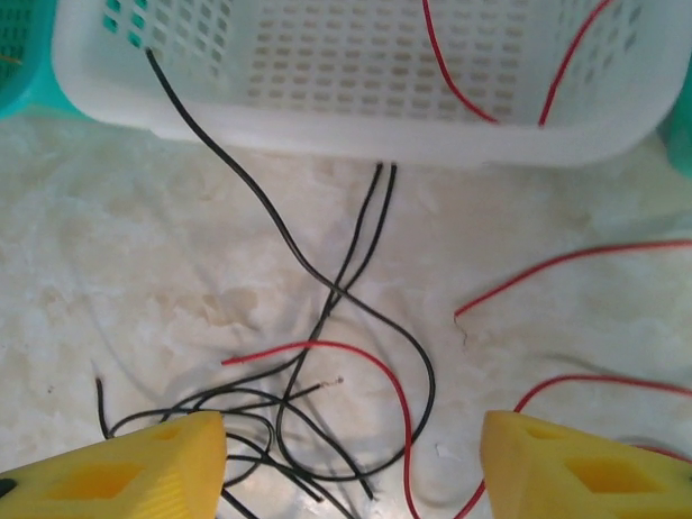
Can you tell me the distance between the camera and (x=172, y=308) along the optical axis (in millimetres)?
302

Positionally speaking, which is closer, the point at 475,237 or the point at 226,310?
the point at 475,237

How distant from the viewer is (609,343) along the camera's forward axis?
23.8 cm

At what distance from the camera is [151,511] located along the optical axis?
0.200ft

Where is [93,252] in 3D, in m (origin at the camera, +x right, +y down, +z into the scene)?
(-0.183, -0.005, 0.321)

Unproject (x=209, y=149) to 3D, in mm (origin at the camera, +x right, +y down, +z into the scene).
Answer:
(-94, -75, 306)

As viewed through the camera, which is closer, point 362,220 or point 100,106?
point 100,106

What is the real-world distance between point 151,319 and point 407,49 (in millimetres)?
244

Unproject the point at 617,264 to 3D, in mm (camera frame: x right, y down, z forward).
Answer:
(150, 3, 241)

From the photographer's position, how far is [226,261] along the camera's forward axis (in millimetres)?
296

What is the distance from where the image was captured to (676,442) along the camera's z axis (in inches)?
8.93

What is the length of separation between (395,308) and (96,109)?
0.19m

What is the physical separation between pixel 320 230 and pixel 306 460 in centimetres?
14.3

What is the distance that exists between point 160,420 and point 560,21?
344 millimetres

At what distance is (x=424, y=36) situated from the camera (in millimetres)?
270

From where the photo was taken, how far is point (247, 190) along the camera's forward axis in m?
0.30

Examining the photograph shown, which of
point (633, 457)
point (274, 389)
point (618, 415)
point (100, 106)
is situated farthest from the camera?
point (274, 389)

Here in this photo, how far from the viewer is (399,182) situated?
0.27 m

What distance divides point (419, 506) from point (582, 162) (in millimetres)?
208

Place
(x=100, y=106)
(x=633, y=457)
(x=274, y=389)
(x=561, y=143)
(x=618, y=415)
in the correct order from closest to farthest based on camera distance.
(x=633, y=457) < (x=561, y=143) < (x=100, y=106) < (x=618, y=415) < (x=274, y=389)

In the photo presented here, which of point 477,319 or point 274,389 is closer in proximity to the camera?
point 477,319

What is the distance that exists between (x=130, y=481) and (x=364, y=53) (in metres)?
0.27

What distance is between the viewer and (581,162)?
15.5cm
